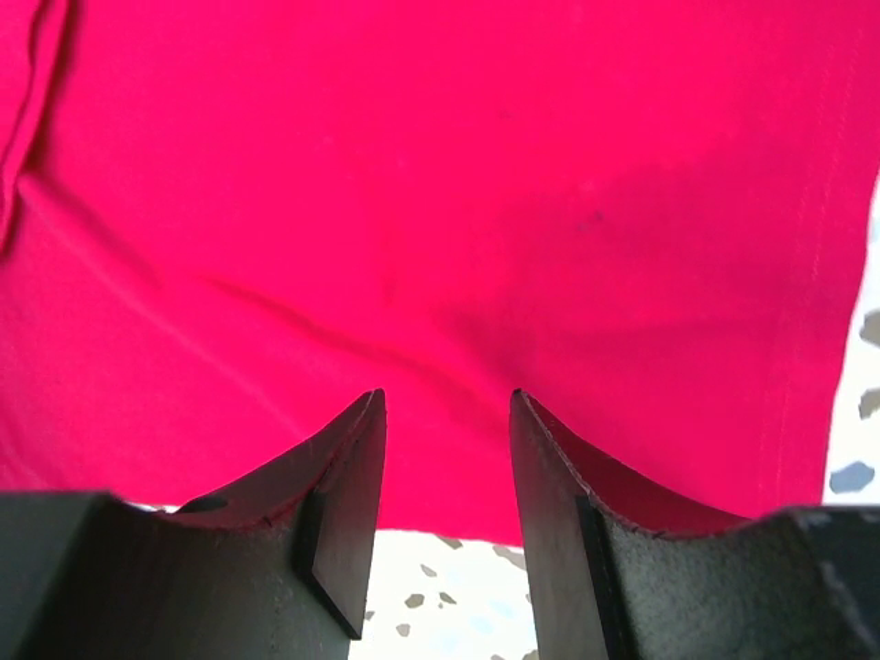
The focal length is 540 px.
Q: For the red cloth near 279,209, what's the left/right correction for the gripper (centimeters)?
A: left: 7.3 centimeters
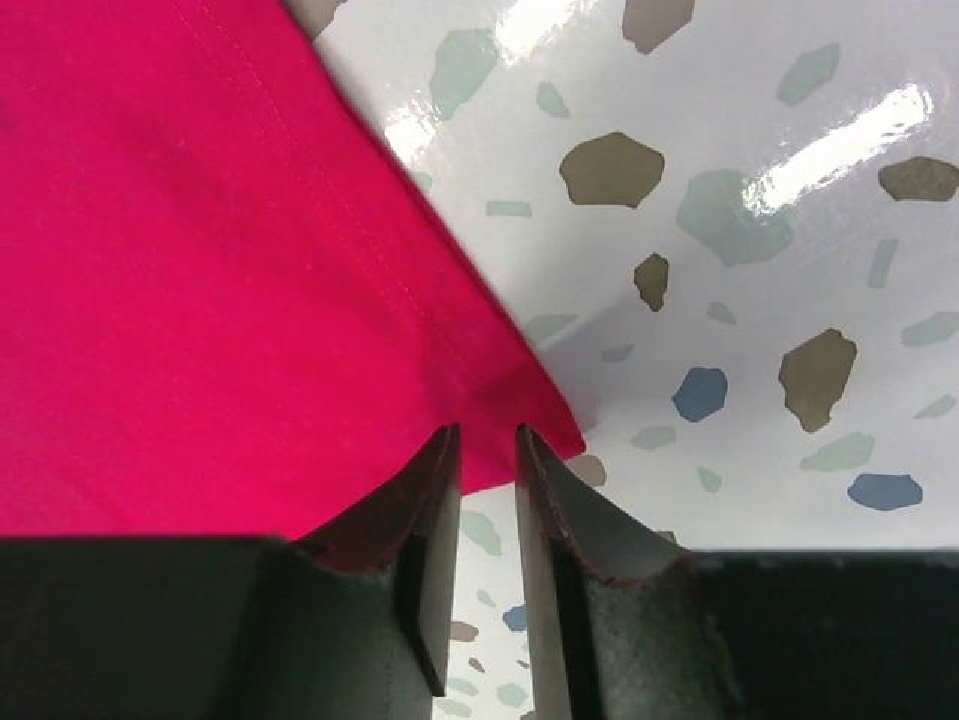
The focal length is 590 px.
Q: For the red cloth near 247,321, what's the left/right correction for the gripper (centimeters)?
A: left: 6.9 centimeters
